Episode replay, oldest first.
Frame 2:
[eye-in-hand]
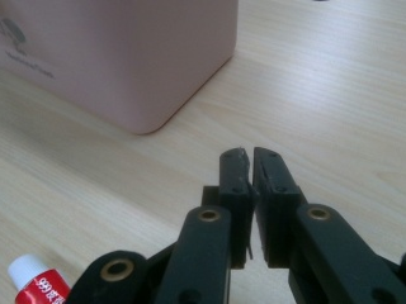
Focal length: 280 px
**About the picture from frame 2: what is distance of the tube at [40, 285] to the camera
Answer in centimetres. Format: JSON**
{"estimate_cm": 13.2}

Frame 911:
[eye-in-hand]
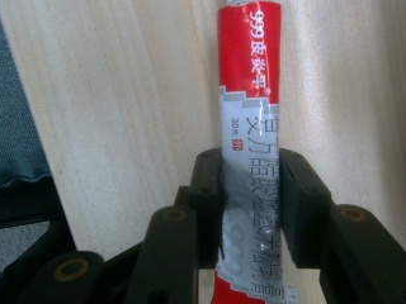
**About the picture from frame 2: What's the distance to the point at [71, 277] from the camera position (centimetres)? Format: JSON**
{"estimate_cm": 15.4}

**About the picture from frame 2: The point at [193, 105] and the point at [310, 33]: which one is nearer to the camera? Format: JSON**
{"estimate": "point at [193, 105]"}

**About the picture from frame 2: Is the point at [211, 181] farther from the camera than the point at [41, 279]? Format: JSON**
{"estimate": true}

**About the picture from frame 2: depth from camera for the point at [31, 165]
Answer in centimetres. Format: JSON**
{"estimate_cm": 20.4}

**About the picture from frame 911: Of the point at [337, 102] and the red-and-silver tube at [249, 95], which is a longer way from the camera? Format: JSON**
{"estimate": "point at [337, 102]"}

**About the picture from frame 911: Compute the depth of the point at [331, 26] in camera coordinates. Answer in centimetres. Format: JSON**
{"estimate_cm": 10.1}

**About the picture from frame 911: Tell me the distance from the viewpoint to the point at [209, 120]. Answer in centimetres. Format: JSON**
{"estimate_cm": 11.3}

